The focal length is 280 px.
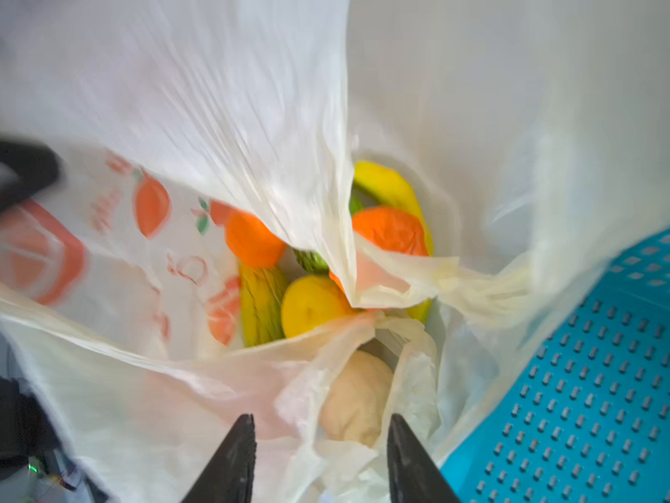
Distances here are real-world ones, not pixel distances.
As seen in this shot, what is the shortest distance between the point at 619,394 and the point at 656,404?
1.9cm

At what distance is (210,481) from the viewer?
6.1 cm

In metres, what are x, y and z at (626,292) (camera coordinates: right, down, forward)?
(0.213, 0.028, 0.212)

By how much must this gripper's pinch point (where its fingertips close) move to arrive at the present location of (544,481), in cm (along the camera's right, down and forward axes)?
(15.6, 10.1, 11.0)

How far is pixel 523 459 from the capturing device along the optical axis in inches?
8.20

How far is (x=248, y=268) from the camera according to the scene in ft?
0.804

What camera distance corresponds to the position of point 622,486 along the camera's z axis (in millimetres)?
189

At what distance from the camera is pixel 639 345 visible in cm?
20.5

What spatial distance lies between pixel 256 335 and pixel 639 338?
0.288 metres

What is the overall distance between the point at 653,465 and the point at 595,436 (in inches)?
1.26

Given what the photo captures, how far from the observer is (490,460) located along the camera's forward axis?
0.214 meters

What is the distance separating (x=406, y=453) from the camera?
74 millimetres

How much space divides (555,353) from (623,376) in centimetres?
4.0

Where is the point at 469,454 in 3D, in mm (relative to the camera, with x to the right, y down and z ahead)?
(104, 148, 216)

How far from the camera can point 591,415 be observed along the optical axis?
0.203 m

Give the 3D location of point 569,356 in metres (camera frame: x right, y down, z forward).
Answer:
(0.177, 0.074, 0.215)

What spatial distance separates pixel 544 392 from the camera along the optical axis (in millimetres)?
214

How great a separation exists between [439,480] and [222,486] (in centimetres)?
5.1

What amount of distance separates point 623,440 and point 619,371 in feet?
0.141

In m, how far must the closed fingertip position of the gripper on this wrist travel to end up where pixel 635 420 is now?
0.244
